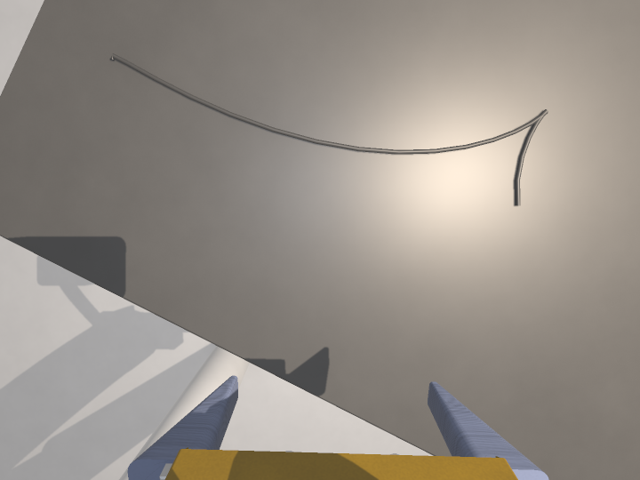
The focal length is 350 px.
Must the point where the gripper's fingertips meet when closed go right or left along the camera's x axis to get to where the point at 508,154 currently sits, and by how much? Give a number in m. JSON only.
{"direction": "right", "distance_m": 0.133}

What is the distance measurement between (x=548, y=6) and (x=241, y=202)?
26.3 centimetres

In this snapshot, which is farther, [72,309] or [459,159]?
[72,309]

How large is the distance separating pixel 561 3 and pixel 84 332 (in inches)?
41.85

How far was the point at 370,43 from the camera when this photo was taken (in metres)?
0.255

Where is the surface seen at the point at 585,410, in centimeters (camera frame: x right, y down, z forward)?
(21.0, 13.5, 28.0)

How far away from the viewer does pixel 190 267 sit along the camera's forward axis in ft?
0.871

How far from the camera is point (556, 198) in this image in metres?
0.266

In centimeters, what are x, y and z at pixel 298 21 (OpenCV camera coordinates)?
(-1.6, -15.6, 25.3)

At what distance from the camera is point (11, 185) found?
0.848 ft

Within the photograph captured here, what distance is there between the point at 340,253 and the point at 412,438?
0.519 feet

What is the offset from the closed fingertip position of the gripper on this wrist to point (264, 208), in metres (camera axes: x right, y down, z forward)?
(-0.048, -0.097, 0.091)

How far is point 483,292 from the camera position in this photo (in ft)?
0.889

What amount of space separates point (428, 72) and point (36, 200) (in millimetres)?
302

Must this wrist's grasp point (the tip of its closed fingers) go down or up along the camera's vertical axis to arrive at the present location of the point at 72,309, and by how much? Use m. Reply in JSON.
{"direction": "down", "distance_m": 0.099}

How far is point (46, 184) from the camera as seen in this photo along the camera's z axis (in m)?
0.259

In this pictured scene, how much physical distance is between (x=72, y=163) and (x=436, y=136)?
26.7cm

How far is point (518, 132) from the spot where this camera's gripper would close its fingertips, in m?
0.224

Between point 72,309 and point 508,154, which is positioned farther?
point 72,309

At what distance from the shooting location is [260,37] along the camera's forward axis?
0.253 meters

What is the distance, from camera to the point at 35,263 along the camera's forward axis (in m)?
0.864

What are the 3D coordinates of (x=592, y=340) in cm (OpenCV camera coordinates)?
(21.3, 7.9, 27.6)

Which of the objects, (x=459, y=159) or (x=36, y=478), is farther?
(x=36, y=478)

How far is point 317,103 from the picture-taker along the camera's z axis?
0.845 ft

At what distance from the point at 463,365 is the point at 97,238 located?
0.295m
